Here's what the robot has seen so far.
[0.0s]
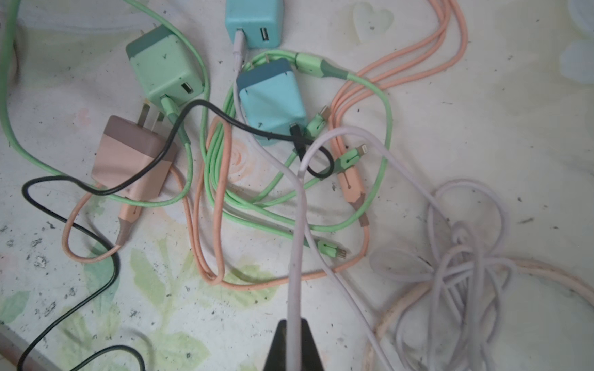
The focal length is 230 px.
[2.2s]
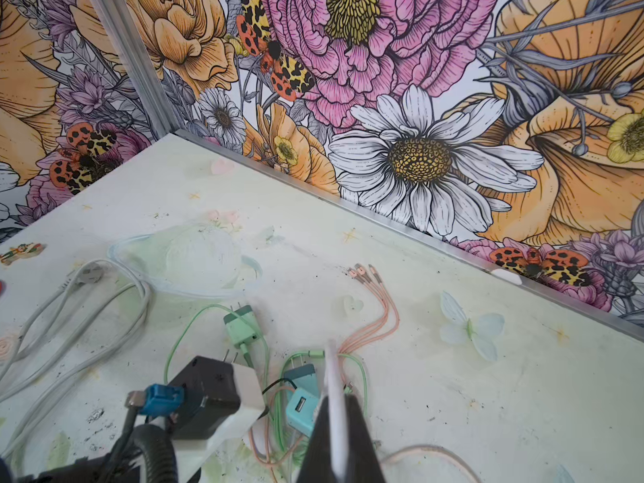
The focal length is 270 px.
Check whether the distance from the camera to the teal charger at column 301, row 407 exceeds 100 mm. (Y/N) Y
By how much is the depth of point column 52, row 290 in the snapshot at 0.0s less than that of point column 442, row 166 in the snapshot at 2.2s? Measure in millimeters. 258 mm
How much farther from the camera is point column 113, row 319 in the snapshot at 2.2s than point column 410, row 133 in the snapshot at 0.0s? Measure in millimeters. 250 mm
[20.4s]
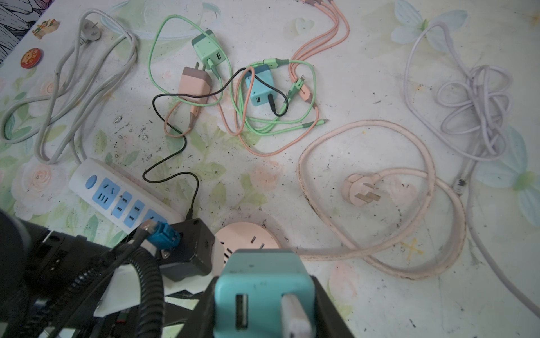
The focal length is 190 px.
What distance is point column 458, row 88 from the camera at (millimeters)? 266 mm
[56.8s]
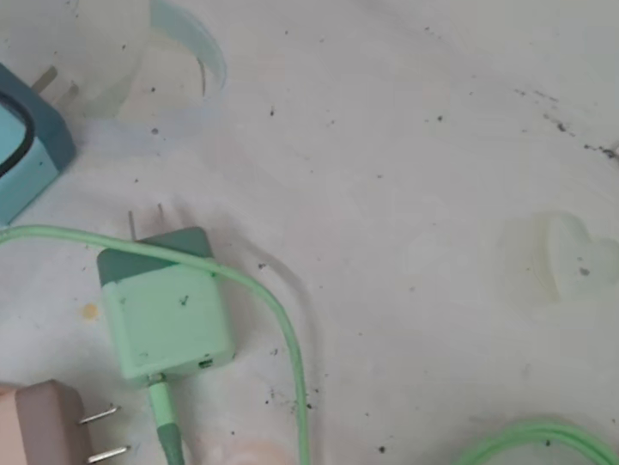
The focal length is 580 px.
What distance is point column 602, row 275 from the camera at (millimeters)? 251 mm
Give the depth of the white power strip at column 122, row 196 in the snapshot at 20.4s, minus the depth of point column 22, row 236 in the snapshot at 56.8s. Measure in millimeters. 45 mm
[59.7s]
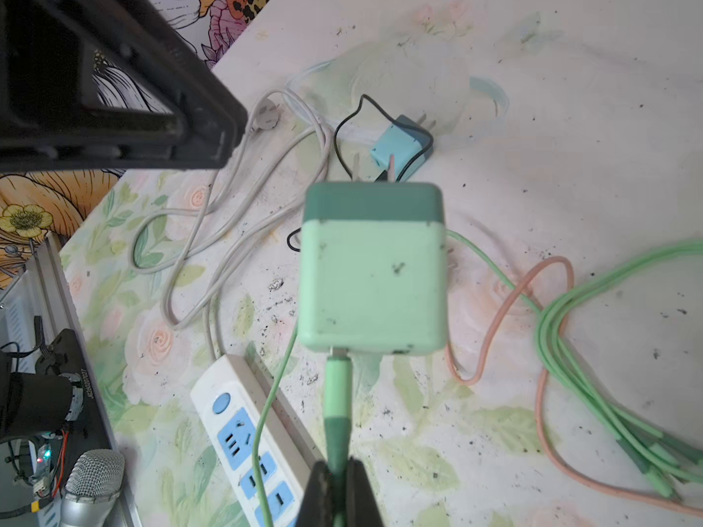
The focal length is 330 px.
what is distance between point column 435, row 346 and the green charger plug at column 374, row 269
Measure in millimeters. 24 mm
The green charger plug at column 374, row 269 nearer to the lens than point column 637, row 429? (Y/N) Y
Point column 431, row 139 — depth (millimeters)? 310 mm
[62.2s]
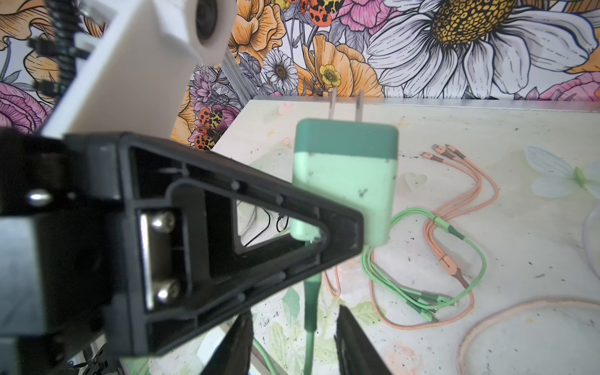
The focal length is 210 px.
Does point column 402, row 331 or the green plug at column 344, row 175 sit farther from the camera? point column 402, row 331
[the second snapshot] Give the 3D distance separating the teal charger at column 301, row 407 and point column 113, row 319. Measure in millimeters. 316 mm
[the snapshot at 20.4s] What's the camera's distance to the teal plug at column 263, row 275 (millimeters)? 77 mm
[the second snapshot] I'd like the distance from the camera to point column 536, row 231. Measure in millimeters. 417 mm
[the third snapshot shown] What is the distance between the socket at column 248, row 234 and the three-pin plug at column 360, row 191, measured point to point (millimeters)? 142 mm
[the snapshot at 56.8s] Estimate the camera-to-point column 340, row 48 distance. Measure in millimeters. 279 mm
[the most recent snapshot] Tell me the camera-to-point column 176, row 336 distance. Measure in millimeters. 65 mm
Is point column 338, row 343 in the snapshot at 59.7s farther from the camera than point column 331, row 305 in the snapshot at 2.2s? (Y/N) N
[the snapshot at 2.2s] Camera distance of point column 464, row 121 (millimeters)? 374 mm
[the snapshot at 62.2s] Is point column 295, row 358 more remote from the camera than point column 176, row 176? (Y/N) Y
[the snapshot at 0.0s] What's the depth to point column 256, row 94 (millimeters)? 161 mm
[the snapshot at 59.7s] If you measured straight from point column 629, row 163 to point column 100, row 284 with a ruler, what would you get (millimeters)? 596 mm
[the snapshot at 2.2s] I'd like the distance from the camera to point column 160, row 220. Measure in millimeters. 542 mm
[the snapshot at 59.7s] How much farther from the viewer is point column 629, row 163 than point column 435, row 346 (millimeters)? 178 mm
